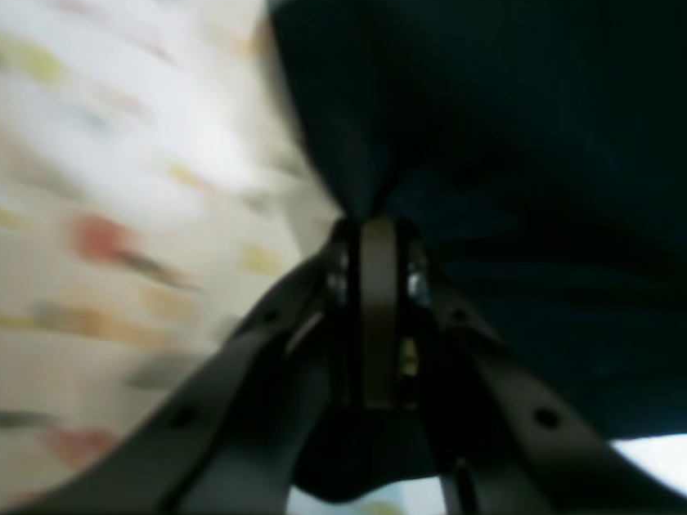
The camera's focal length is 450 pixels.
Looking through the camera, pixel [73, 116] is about 0.135 m away.
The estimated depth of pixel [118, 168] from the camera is 0.136 m.
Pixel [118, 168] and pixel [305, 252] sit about 0.060 m from each other.
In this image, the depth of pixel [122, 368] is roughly 0.137 m.
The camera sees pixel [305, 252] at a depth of 0.132 m.
